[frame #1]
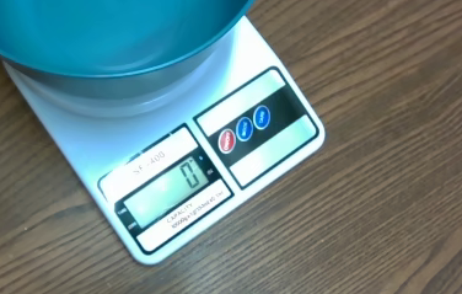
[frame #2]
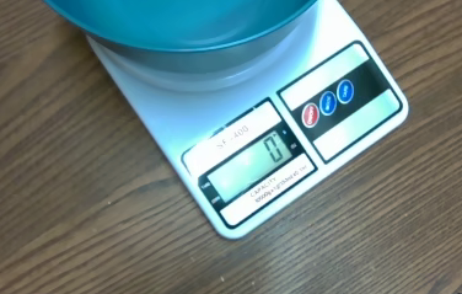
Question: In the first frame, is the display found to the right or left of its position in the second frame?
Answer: left

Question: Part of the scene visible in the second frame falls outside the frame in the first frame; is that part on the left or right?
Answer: left

